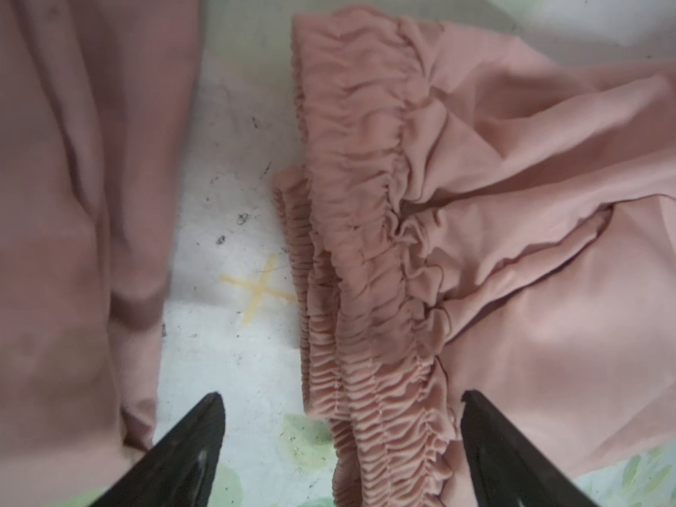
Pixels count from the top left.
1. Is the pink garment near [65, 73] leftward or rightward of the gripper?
Left
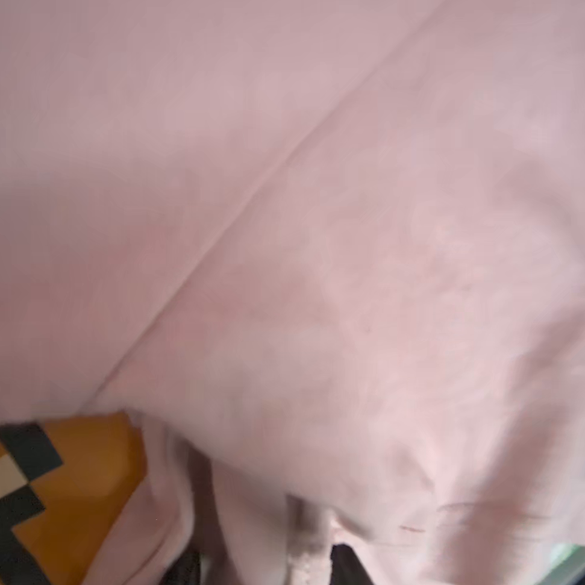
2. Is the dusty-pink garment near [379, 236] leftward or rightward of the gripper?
Right
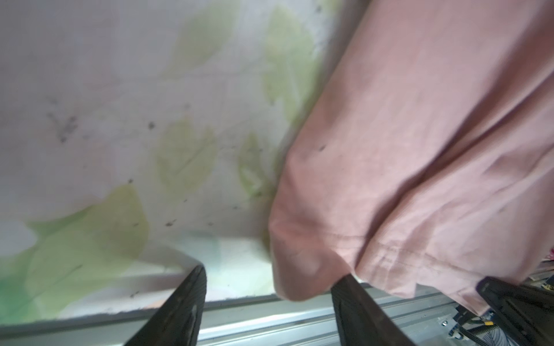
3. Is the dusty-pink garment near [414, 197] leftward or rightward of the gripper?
Right
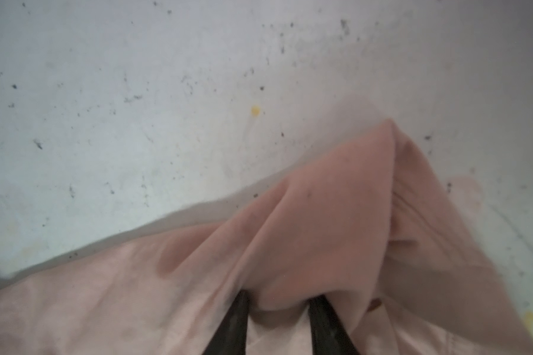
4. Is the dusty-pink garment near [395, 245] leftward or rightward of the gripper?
Right
